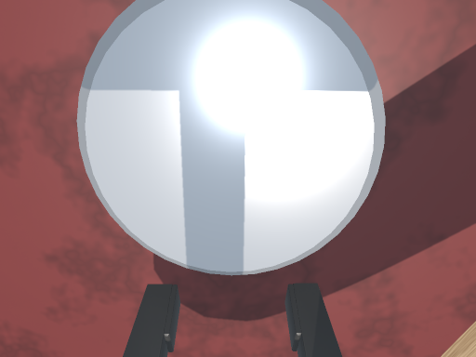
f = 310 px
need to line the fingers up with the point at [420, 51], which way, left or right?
That's right.

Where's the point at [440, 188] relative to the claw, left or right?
I'm going with right.

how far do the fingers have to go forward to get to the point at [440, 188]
8.6 centimeters ahead.

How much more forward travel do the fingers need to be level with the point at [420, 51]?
That'd be 11.1 centimeters.

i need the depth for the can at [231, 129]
6.9 centimeters from the camera.

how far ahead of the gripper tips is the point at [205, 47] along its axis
0.9 centimeters in the pointing direction.

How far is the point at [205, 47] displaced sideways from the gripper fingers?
Just about 0.5 centimeters left.

